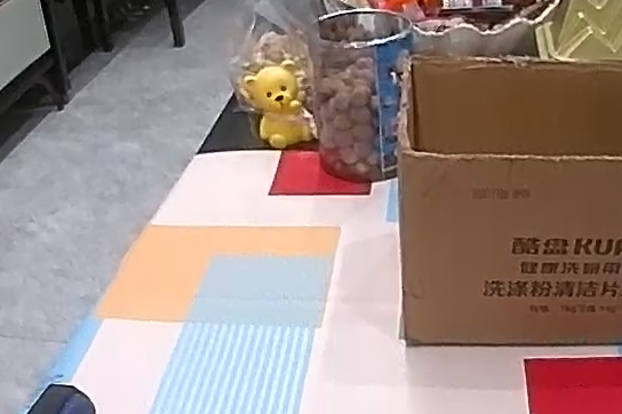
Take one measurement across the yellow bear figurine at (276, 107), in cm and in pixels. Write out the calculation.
True span ≈ 8.7 cm
Edge pixels: (265, 68), (289, 148)
Span in pixels = √((289 - 265)² + (148 - 68)²) = 84 px
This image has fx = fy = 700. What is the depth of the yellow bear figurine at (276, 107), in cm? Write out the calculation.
Distance from the camera = focal length · true span / span in pixels = 700 · 8.7 / 84 = 72.5 cm
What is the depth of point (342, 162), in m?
0.667
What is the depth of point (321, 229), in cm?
60.3
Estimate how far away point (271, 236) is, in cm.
60.0
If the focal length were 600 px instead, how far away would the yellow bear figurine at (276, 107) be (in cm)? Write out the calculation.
Distance from the camera = focal length · true span / span in pixels = 600 · 8.7 / 84 = 62.1 cm
